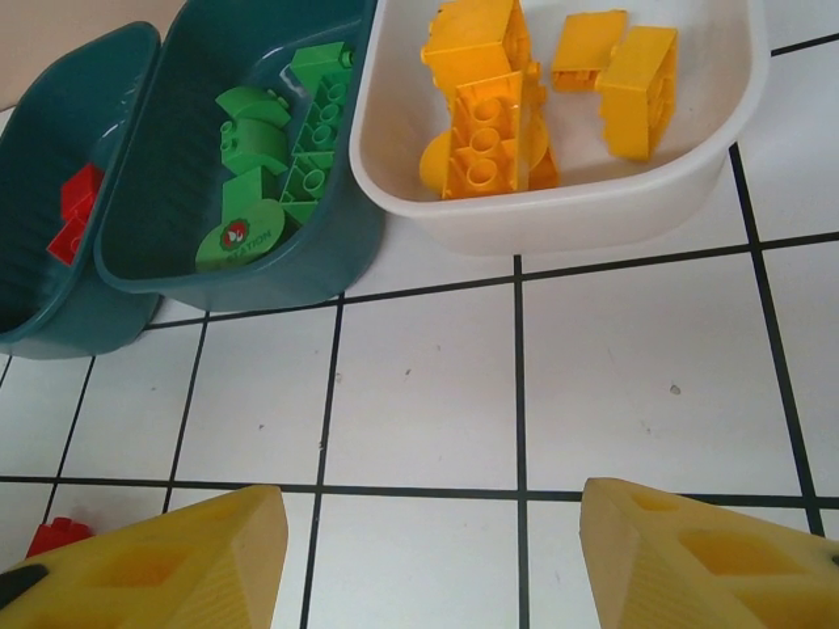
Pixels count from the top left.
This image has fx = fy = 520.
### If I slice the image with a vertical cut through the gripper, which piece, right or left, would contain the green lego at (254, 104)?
left

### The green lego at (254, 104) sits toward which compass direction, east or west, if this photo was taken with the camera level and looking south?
east

